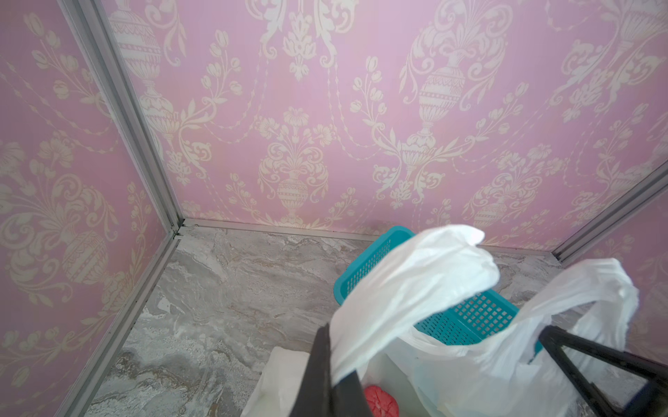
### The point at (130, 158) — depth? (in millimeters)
about 499 millimeters

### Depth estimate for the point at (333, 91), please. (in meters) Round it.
about 0.45 meters

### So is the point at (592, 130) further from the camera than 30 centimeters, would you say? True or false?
true

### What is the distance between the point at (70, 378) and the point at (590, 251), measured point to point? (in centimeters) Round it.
about 128 centimeters

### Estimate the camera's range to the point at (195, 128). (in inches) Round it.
about 20 inches

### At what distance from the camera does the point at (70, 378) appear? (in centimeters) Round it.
about 41 centimeters

